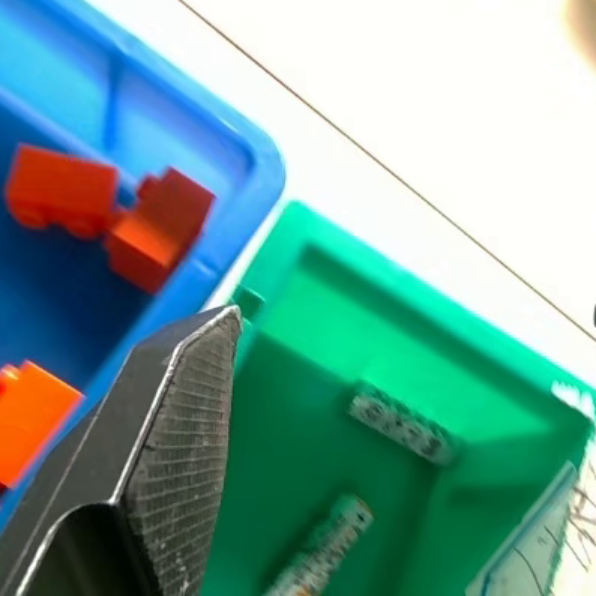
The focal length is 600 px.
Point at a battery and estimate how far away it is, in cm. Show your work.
Location: (299, 584)
Edge pixels: (300, 550), (331, 574)
Span in pixels = √((331 - 300)² + (574 - 550)²) = 39 px
True span ≈ 1.3 cm
Distance from the camera = focal length · true span / span in pixels = 600 · 1.3 / 39 = 20.0 cm
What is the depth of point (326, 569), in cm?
20.0
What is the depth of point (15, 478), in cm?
15.2
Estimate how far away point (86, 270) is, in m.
0.20
